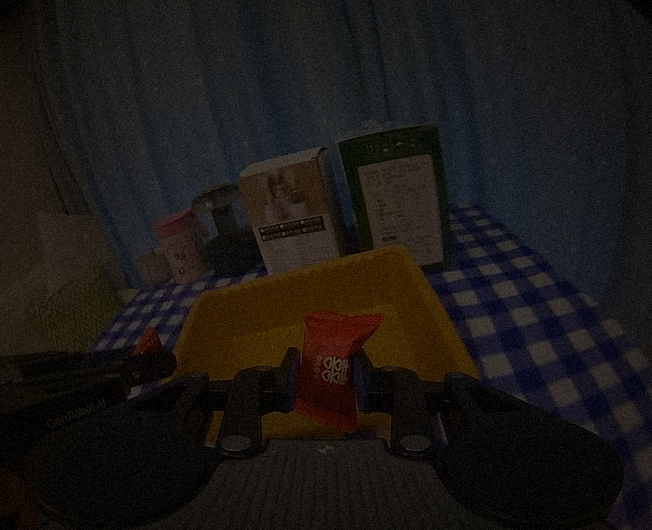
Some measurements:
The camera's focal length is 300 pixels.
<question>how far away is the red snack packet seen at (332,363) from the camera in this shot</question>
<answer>Around 12.8 centimetres.</answer>
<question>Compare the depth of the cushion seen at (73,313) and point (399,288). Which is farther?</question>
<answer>The cushion seen at (73,313).</answer>
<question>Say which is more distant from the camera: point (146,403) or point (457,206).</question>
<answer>Point (457,206).</answer>
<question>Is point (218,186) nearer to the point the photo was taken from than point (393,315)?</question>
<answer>No.</answer>
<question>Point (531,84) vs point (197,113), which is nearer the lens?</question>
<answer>Point (531,84).</answer>
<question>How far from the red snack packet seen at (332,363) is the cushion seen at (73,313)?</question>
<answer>Around 122.9 centimetres.</answer>
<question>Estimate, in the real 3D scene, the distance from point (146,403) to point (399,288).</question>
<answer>Around 30.8 centimetres.</answer>
